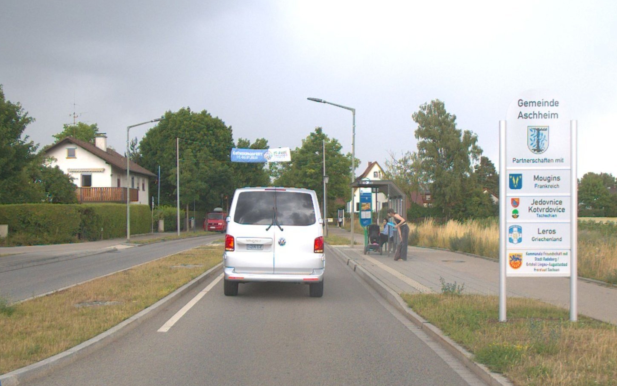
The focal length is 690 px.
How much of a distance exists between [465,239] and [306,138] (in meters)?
42.2

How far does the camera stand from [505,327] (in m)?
8.63

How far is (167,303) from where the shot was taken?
11.0 meters

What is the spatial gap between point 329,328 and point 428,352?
1.82 meters

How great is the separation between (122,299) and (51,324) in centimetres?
300

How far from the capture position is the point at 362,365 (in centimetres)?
698

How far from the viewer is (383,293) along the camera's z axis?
44.2 ft

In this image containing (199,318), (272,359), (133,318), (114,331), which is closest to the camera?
(272,359)

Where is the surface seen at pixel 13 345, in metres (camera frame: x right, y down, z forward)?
(-3.20, 1.57, 7.38)

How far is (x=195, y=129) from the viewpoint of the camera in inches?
3032

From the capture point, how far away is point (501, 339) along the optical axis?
7.56 m

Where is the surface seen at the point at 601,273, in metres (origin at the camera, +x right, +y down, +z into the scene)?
(6.91, 1.80, 16.29)

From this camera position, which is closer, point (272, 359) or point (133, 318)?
point (272, 359)

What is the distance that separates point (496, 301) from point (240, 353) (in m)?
5.03

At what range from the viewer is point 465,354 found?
7342 mm

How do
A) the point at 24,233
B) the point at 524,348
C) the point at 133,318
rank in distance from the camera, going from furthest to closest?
the point at 24,233
the point at 133,318
the point at 524,348

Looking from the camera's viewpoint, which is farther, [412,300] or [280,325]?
[412,300]

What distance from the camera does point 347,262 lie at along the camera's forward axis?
76.0 feet

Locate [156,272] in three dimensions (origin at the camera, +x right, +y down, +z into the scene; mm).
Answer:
(-3879, 1916, 17486)

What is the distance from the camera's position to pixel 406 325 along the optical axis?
9.53 metres

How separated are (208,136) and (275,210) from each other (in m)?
67.3

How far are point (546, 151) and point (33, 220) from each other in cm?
3282

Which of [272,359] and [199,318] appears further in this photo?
[199,318]
